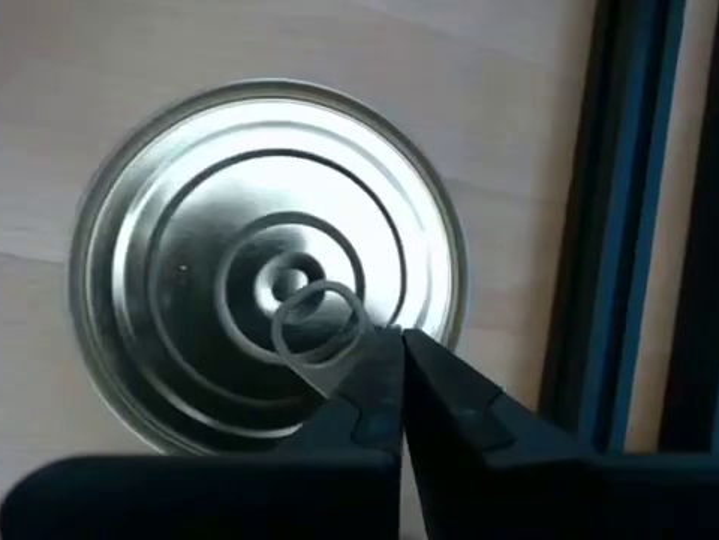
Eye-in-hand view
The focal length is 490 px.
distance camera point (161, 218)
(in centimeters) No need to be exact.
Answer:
13
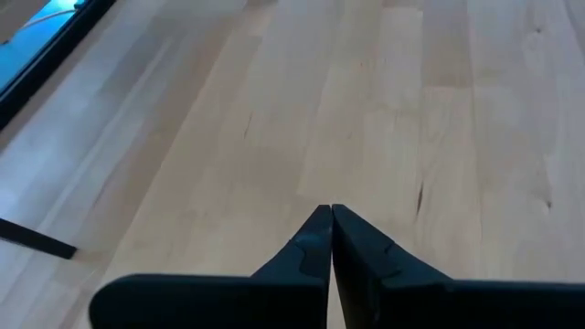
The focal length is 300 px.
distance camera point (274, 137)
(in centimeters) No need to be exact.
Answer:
28
